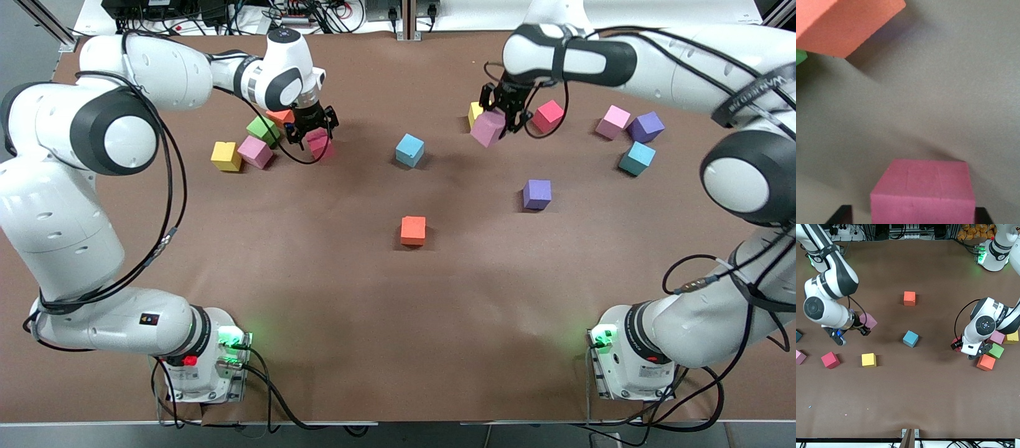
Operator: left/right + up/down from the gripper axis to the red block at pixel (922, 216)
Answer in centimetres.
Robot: right: 0.8, then up: 2.1
